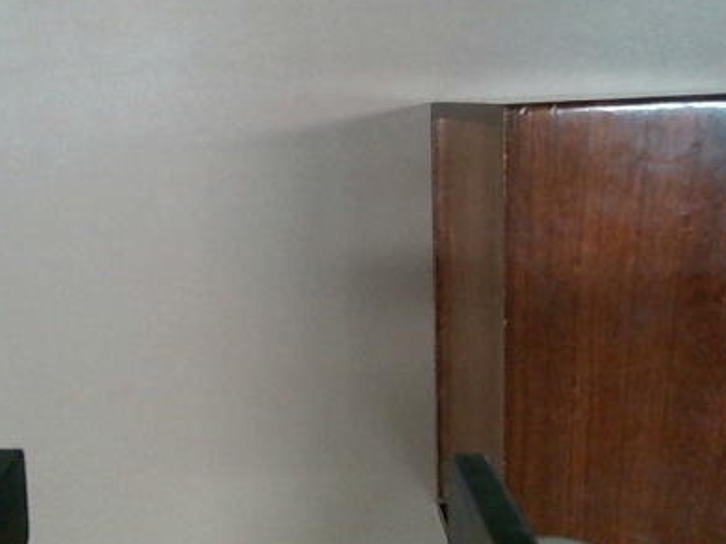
Would you need to slide right to line up with the wooden box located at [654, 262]? (yes/no)
Answer:
yes
How far ahead along the tool axis is the wooden box from the TCP in mm? Leave out the unit.
Answer:
212
Would the jaws have to travel up or down in the wrist-cam image to be aimed directly at the wooden box?
Answer:
up
